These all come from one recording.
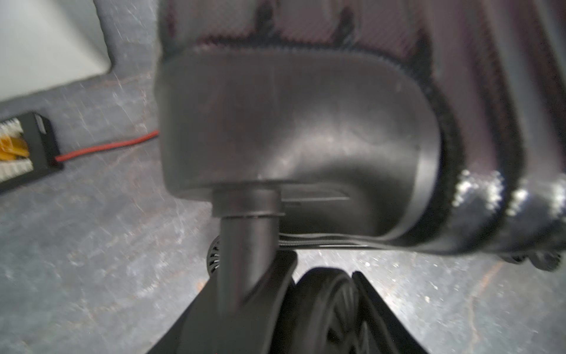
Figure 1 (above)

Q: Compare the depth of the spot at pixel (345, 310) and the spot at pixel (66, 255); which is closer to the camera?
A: spot at pixel (345, 310)
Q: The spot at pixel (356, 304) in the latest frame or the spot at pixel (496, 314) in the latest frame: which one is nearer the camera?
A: spot at pixel (356, 304) in the latest frame
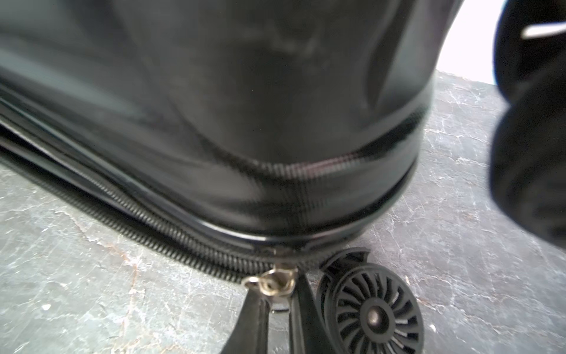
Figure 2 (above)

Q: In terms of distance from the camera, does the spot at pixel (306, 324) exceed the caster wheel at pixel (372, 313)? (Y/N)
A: N
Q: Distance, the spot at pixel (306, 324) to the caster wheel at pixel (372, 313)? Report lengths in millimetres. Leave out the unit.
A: 73
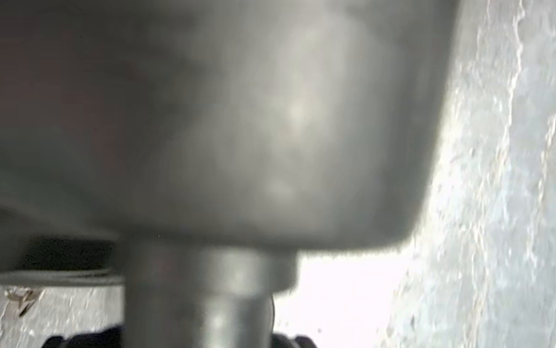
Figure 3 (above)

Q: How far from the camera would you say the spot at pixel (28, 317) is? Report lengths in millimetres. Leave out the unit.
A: 219
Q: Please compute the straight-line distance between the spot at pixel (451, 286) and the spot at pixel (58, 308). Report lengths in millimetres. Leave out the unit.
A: 208
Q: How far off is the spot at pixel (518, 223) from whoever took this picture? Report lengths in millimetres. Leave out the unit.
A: 290
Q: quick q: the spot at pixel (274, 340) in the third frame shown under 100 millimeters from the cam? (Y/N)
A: Y
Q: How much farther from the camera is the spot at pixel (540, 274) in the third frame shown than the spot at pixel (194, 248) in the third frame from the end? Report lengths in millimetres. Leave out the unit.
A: 65
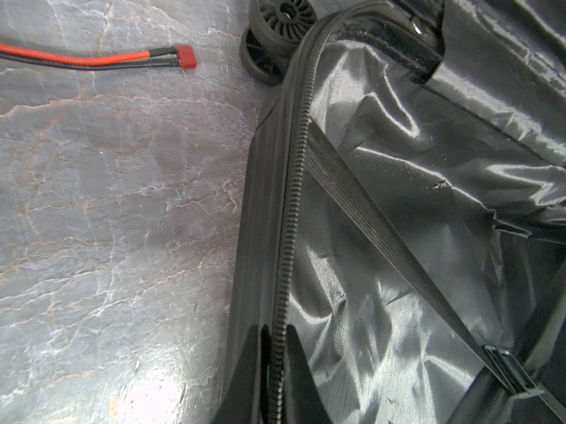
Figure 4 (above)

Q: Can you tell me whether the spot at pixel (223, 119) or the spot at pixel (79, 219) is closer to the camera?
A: spot at pixel (79, 219)
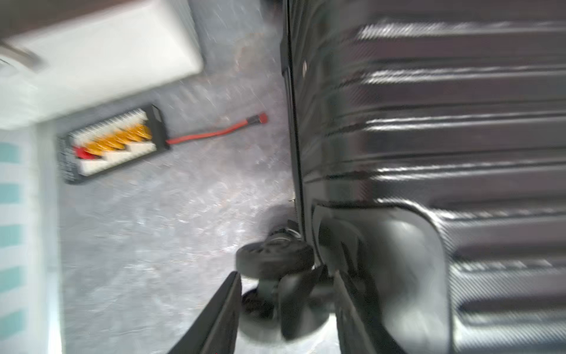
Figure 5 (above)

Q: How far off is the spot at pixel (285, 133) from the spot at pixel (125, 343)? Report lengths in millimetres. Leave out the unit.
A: 356
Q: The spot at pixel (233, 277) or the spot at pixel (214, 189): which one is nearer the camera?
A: spot at pixel (233, 277)
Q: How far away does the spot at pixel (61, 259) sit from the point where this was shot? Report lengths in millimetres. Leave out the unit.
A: 280
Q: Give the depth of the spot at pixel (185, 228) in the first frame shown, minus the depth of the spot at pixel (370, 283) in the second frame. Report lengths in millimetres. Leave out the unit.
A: 116
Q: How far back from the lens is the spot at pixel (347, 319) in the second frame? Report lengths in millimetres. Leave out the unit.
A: 106
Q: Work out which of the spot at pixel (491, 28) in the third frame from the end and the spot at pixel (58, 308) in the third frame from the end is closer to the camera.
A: spot at pixel (58, 308) in the third frame from the end
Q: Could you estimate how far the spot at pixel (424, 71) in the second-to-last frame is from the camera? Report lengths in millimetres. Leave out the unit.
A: 134
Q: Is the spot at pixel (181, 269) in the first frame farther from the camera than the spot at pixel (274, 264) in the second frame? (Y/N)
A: Y
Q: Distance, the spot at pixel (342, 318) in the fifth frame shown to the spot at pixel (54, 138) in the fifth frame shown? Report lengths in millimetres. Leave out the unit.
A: 436
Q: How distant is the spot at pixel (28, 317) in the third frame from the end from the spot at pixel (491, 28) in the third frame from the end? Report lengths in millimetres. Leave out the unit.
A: 293
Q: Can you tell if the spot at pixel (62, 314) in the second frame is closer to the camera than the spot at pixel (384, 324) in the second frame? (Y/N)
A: N
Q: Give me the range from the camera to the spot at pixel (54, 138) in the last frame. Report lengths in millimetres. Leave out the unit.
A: 293
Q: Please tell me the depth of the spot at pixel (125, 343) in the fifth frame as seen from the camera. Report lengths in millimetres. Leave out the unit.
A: 274
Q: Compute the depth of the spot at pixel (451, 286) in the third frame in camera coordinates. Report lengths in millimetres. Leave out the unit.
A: 281
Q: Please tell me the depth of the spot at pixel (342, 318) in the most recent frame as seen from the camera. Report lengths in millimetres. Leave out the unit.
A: 68
